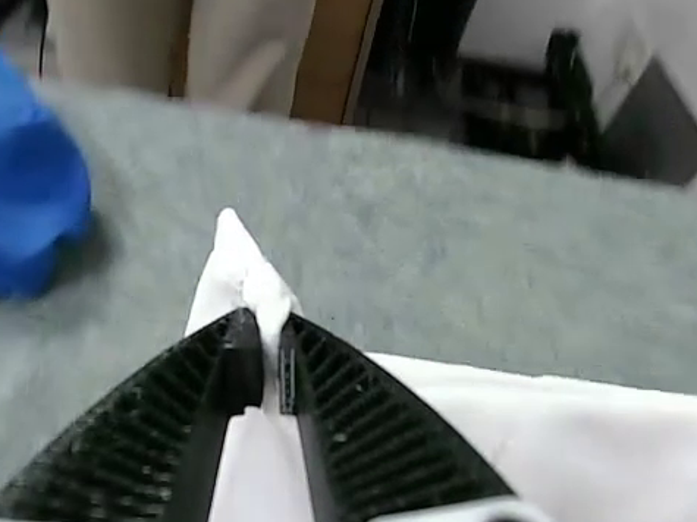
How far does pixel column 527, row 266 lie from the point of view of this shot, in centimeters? 37.0 centimeters
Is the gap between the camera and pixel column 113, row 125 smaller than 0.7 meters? yes
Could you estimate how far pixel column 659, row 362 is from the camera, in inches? 13.4 inches
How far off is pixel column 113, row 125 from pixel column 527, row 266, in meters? 0.262 meters
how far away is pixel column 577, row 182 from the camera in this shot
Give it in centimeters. 42.0 centimeters
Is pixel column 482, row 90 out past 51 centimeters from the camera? yes
